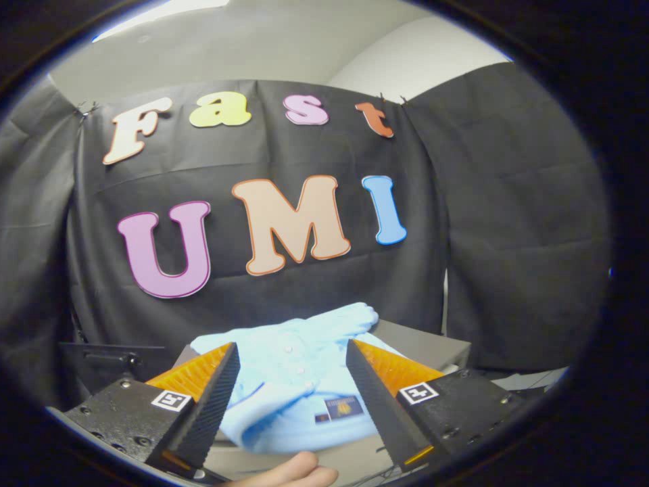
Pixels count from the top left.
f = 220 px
- How far is the spot at pixel (x=234, y=270) from where the picture was taken? No need to be exact.
- around 0.58 m
- How much distance lies between the black cloth wall at (x=276, y=297) and the spot at pixel (x=390, y=169), point to point? No need to be exact.
- around 0.72 m
- the black cloth wall at (x=276, y=297) or the spot at pixel (x=376, y=147) nearer to camera
- the black cloth wall at (x=276, y=297)
- depth check: the spot at pixel (x=390, y=169) vs the spot at pixel (x=136, y=161), which is farther
- the spot at pixel (x=390, y=169)
- Check whether the distance from the camera to the spot at pixel (x=199, y=212) exceeds 0.3 m. (yes/no)
- yes
- Length of the straight line joining the spot at pixel (x=139, y=195) and the spot at pixel (x=234, y=270)? No need to be exact.
- around 0.41 m
- How far does the spot at pixel (x=139, y=195) lie from the point of view of this shot? No need to be exact.
- around 0.48 m
- Guess how far the spot at pixel (x=193, y=201) is from the lens. No need to be exact.
- around 0.55 m
